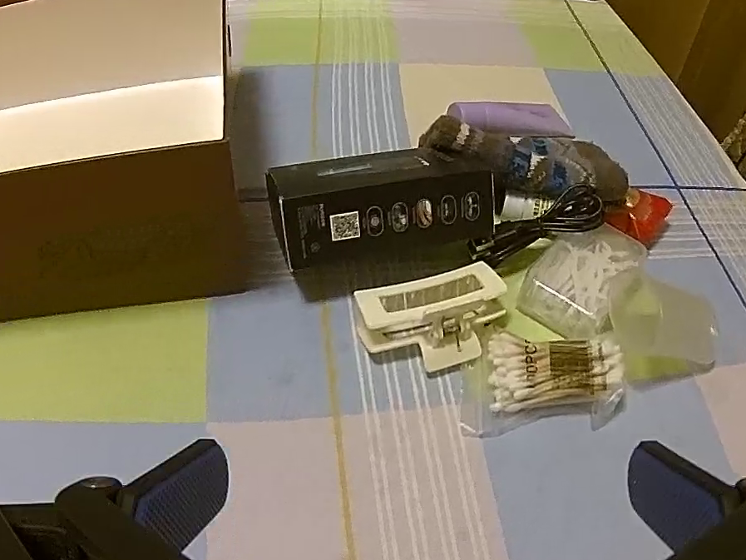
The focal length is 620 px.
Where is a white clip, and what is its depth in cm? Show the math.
Pixel: (432, 313)
Edge pixels: (360, 340), (502, 306)
Apparent size = √((502 − 360)² + (340 − 306)²) = 146 px
Physical size ≈ 8.6 cm
Distance from the camera = focal length × physical size ÷ apparent size = 620 × 8.6 ÷ 146 = 36.5 cm
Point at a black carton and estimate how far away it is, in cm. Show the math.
Pixel: (382, 221)
Edge pixels: (273, 220), (494, 187)
Apparent size = √((494 − 273)² + (220 − 187)²) = 223 px
Physical size ≈ 13.1 cm
Distance from the camera = focal length × physical size ÷ apparent size = 620 × 13.1 ÷ 223 = 36.4 cm
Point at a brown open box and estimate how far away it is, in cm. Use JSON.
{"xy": [29, 259], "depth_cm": 29.3}
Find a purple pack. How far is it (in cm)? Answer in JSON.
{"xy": [511, 117], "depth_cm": 48.3}
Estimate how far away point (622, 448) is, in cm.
33.0
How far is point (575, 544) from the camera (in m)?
0.291
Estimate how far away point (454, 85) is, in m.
0.538
